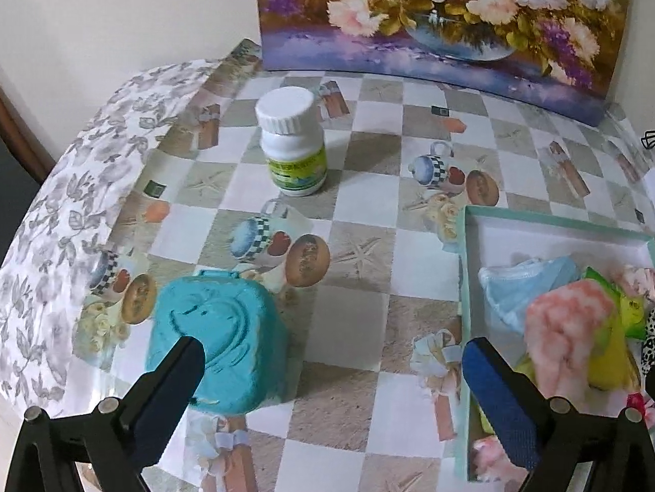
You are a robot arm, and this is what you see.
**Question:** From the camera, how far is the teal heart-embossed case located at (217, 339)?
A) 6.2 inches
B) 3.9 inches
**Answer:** A

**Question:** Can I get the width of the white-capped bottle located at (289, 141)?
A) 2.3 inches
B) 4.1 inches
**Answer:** A

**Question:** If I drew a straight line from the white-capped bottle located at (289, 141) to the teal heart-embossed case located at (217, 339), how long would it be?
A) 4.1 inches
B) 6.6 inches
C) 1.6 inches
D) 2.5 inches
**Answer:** B

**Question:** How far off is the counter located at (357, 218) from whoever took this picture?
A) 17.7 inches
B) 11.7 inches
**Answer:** B

